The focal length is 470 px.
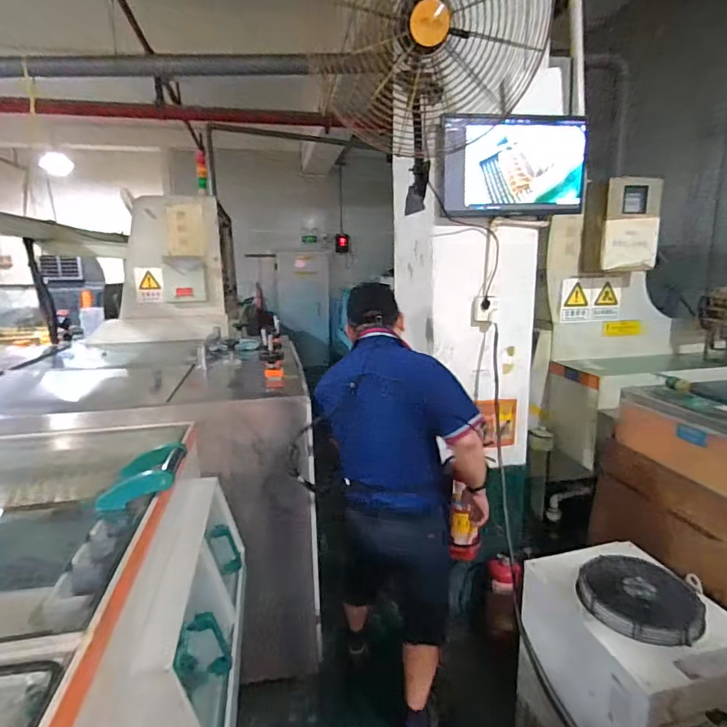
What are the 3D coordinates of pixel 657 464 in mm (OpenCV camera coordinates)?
(994, 342, 1571)

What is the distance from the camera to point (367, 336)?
1.515 meters

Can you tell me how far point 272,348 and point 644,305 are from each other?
1.764 m

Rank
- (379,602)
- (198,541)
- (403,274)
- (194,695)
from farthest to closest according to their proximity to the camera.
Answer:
(403,274) > (379,602) > (198,541) > (194,695)

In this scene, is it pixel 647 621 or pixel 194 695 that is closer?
pixel 194 695

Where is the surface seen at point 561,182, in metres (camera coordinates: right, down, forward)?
(0.731, -0.668, 1.716)

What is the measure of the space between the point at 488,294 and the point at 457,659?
1.539 meters

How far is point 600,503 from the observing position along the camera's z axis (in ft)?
6.249

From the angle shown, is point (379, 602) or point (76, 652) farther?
point (379, 602)

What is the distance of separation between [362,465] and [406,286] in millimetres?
900

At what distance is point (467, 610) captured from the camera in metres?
2.026

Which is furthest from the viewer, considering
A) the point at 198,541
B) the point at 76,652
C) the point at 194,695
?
the point at 198,541

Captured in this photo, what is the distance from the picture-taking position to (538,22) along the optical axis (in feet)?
4.357

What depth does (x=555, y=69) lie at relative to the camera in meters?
1.622

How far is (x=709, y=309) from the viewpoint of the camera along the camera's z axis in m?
2.126

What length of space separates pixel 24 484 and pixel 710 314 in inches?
107.67

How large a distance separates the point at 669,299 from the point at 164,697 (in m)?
2.727

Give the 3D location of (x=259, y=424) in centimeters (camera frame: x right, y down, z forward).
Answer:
(-36.3, 21.0, 161.5)

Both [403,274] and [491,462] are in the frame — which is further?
[403,274]

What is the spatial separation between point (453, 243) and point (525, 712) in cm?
160.5

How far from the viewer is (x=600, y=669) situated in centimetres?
114.9

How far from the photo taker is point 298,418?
5.364ft

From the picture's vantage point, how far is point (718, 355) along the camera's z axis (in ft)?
7.144
